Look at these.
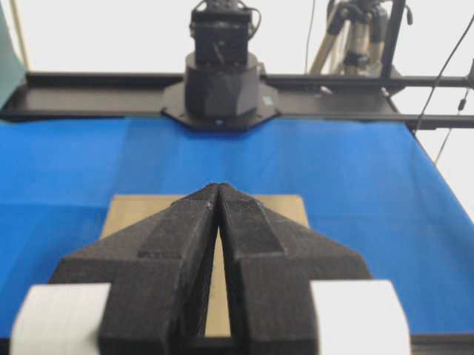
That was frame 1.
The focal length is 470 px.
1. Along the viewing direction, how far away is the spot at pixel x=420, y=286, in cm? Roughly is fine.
49
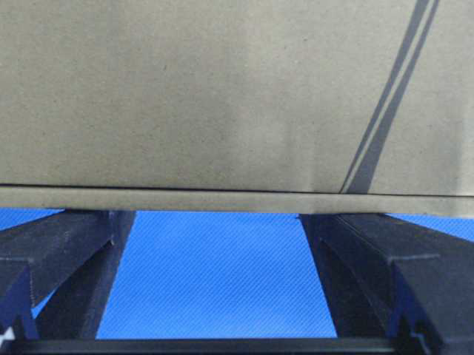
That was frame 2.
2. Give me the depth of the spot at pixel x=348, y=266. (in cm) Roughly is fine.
12
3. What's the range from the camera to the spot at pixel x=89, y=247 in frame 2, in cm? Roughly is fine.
12
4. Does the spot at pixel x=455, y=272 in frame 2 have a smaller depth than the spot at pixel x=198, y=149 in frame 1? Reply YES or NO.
YES
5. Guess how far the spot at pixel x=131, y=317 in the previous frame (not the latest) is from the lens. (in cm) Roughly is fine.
9
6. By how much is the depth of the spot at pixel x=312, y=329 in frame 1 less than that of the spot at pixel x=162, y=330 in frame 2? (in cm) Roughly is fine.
11
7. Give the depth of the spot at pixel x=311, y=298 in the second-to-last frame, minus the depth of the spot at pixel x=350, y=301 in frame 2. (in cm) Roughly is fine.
-4
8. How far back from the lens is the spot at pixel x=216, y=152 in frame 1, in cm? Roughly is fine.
75
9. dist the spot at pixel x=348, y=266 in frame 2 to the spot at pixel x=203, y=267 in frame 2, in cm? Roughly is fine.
9
